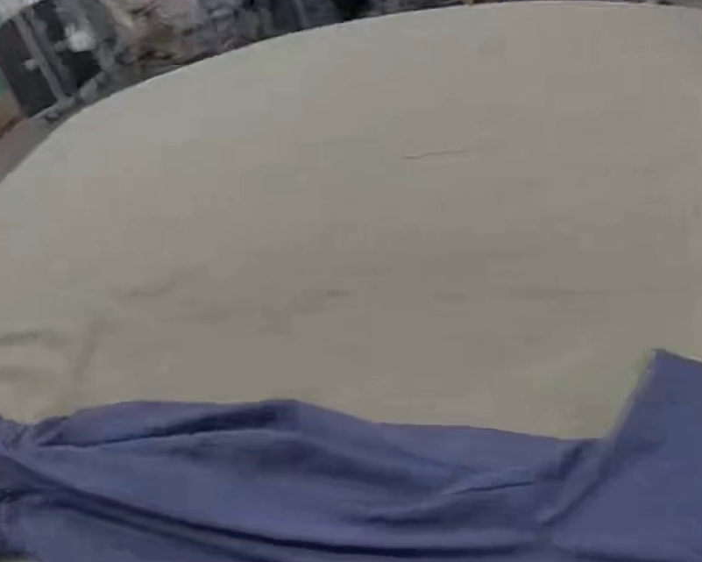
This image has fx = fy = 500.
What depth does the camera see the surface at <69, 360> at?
Approx. 447 millimetres.
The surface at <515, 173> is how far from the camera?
Approx. 475 millimetres.
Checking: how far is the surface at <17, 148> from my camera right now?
Approx. 4543 millimetres.
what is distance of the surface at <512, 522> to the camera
Approx. 222 millimetres.
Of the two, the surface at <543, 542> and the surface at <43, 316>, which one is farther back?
The surface at <43, 316>.
